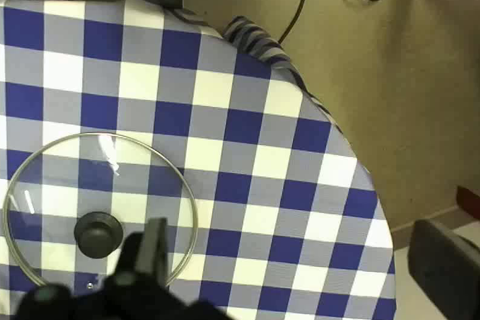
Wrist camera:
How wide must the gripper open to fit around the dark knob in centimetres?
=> 5.5
